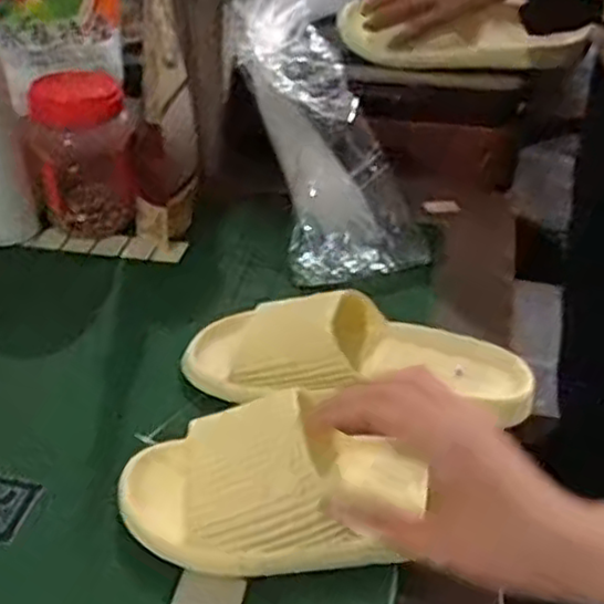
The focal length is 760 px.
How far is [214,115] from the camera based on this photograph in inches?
33.75

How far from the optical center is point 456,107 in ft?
2.931

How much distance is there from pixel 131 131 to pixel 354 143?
0.732 feet

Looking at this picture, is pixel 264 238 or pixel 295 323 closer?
pixel 295 323

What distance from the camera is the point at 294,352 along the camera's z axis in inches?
21.23

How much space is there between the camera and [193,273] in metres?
0.734

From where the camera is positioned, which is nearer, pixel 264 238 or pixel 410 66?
pixel 264 238

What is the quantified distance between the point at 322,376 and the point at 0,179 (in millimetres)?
408

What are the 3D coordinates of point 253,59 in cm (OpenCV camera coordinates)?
(-5.3, -25.5, 82.9)

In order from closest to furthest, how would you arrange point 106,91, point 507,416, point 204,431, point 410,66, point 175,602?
point 175,602 → point 204,431 → point 507,416 → point 106,91 → point 410,66

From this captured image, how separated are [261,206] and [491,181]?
0.924ft

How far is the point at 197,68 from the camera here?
829mm

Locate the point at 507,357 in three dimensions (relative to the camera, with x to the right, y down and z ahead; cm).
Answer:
(15.3, 4.3, 58.0)

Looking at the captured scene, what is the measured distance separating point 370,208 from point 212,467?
406 mm

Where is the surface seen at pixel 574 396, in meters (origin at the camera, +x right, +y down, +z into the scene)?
(0.411, 0.145, 1.173)

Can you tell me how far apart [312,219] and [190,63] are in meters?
0.226

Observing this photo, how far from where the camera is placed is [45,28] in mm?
834

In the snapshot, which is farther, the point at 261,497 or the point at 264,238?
the point at 264,238

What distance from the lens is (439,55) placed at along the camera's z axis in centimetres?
84.3

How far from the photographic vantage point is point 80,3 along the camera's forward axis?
82.4 cm

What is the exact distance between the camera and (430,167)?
0.888 meters

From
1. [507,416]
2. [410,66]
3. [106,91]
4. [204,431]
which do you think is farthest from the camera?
[410,66]

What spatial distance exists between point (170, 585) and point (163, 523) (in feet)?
0.121
